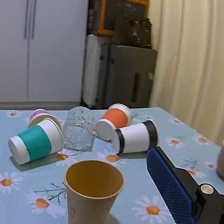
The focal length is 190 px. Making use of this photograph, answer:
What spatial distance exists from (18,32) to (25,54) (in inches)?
7.90

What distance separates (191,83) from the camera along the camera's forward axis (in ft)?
3.783

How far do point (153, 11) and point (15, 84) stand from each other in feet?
4.384

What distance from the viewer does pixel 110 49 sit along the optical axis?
131.1 cm

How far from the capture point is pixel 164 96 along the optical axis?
4.463ft

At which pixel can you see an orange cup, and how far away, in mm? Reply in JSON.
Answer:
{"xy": [114, 120], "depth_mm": 465}

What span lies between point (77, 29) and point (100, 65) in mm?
414

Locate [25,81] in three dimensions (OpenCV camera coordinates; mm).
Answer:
(-747, -262, 1528)

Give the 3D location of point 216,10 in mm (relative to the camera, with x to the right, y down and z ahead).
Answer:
(623, -533, 845)

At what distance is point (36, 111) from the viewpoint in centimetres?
44.0

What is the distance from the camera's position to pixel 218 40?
89.6cm

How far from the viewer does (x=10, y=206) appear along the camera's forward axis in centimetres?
22.6

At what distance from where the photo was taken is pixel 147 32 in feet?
4.416

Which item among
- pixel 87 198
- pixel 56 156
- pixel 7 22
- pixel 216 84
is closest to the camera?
pixel 87 198

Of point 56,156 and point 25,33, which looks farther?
point 25,33

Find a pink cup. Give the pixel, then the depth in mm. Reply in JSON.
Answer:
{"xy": [40, 115], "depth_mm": 378}

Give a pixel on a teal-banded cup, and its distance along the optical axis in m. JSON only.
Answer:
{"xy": [36, 141], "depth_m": 0.321}

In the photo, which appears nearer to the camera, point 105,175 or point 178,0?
point 105,175

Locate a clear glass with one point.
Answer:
(79,129)

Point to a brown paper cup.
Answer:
(93, 195)

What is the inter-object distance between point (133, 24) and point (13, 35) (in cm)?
97.5

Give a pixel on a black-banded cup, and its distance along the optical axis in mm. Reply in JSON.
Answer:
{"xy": [136, 137], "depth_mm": 405}

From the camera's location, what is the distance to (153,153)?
0.369 feet
